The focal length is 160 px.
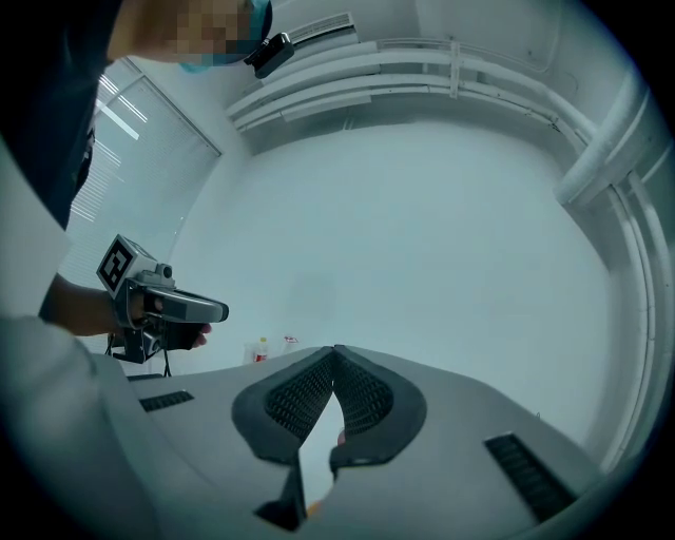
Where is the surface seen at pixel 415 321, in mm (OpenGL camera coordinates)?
(336, -235, -634)

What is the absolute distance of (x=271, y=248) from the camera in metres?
0.958

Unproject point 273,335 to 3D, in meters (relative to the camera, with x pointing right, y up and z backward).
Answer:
(-0.335, -0.360, -0.763)

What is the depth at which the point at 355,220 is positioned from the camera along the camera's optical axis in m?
0.859

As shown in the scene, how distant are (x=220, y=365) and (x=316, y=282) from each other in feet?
2.660

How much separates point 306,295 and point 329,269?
0.179m

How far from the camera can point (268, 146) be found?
4.955ft

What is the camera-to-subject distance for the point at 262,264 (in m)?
0.935

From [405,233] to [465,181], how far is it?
55.9cm

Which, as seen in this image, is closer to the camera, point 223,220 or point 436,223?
point 436,223

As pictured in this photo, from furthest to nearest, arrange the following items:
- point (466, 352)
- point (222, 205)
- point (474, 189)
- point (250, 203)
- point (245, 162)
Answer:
point (245, 162)
point (222, 205)
point (250, 203)
point (474, 189)
point (466, 352)

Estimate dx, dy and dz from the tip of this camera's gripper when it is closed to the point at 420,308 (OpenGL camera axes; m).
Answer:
(0.370, -0.128, -0.536)

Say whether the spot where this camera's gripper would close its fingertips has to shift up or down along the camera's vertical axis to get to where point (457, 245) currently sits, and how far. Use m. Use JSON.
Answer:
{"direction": "up", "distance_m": 0.161}

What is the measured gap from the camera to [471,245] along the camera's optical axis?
648mm

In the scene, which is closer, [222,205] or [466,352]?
[466,352]

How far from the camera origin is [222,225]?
123.0 centimetres

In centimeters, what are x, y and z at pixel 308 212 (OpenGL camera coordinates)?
(-18.5, 34.8, -97.1)

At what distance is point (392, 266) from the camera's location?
0.730 m

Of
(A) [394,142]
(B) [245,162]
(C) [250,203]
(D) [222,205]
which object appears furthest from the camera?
(B) [245,162]

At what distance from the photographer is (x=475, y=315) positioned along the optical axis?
1.834 feet

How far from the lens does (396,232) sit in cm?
77.6

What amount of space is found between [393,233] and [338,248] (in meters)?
0.299

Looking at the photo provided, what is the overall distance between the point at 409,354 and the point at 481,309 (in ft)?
1.263

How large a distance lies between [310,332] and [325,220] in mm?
619

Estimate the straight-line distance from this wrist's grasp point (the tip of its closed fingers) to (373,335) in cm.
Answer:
63.0

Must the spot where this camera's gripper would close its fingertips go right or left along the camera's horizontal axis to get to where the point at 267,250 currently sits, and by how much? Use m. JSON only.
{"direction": "left", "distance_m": 0.440}

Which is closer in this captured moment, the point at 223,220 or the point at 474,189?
the point at 474,189
